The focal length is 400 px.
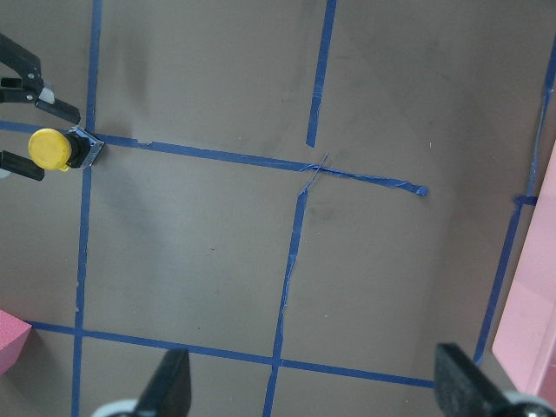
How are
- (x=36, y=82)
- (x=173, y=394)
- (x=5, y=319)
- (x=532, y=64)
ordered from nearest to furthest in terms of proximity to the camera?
(x=173, y=394), (x=36, y=82), (x=532, y=64), (x=5, y=319)

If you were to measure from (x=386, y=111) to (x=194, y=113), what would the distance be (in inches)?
8.08

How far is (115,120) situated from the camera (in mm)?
440

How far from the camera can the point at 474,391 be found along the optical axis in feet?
0.378

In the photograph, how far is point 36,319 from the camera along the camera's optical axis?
0.489m

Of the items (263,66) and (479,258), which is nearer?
(263,66)

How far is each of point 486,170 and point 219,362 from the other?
14.85 inches

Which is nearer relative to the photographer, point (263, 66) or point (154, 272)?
point (263, 66)

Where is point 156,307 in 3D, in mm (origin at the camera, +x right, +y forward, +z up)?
(-145, 479, -116)

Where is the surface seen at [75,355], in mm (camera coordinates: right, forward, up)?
(-252, 497, -180)

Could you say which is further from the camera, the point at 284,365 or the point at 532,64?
the point at 284,365

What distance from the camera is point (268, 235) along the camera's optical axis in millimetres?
458

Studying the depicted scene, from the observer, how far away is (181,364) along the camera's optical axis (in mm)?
134

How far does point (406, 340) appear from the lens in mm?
475

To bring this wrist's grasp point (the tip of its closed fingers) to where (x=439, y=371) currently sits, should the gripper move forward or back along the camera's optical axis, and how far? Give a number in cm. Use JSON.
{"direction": "back", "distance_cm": 1.9}

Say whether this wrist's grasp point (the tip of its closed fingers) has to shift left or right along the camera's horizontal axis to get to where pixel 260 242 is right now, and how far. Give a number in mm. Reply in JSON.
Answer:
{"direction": "left", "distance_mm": 34}

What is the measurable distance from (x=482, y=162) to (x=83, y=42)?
17.49 inches

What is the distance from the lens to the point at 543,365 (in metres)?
0.371

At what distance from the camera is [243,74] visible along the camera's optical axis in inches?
16.76

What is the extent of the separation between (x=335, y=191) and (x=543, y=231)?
0.714ft

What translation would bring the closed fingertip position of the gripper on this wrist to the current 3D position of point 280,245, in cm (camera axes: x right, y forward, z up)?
(-1.1, 29.9, 1.7)

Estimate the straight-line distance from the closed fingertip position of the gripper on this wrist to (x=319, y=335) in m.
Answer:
0.333

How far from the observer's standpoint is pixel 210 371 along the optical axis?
0.492 metres

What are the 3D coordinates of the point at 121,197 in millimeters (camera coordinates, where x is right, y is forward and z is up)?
(-178, 456, 14)

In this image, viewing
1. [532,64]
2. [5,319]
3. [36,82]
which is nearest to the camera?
[36,82]

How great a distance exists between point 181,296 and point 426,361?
30.1 centimetres

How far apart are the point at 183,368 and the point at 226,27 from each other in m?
0.372
